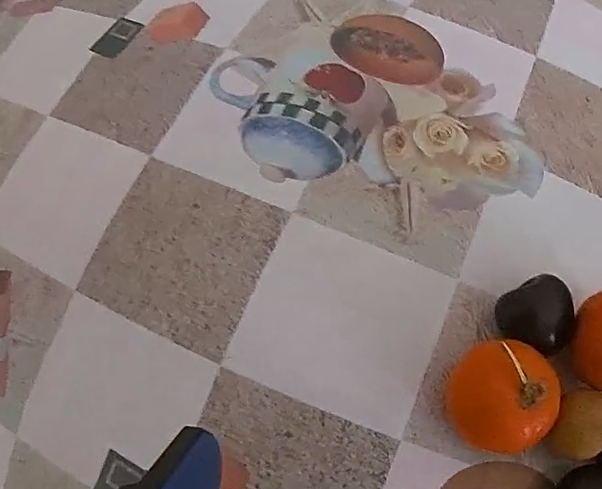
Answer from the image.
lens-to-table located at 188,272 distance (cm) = 18.1
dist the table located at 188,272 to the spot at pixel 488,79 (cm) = 15.2
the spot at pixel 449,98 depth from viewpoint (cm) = 20.3
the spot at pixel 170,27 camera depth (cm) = 22.6
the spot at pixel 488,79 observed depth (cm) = 20.6
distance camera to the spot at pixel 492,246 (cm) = 17.8
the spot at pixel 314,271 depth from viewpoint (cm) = 17.8
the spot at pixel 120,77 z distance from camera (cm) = 21.7
